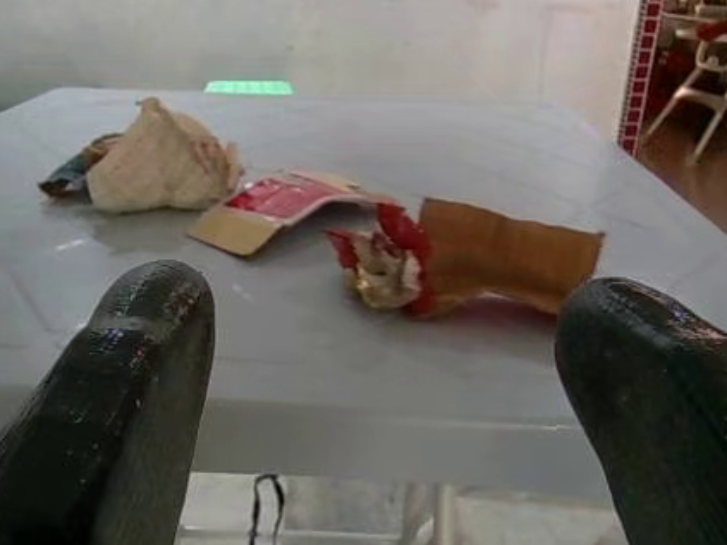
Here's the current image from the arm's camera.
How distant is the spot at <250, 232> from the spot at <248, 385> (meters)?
0.171 m
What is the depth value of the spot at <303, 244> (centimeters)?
48.2 cm
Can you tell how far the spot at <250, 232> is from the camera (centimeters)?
47.5 cm
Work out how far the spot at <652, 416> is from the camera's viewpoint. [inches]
3.1 in
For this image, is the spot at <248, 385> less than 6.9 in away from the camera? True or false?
False
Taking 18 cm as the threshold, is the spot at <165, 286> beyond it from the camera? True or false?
False
